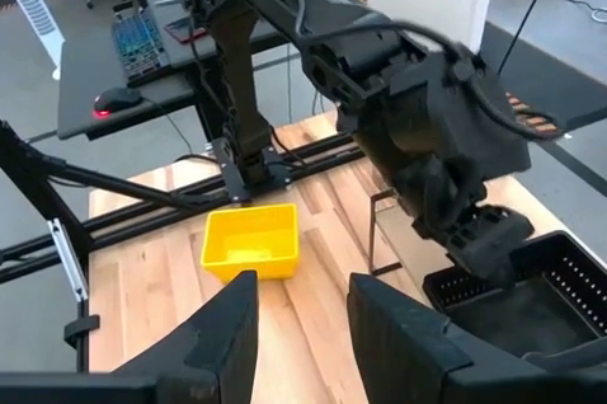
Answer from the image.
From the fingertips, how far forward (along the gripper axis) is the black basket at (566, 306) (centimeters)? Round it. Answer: Around 27 centimeters forward.
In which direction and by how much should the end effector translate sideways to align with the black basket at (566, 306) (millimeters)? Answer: Probably 302 millimeters right.
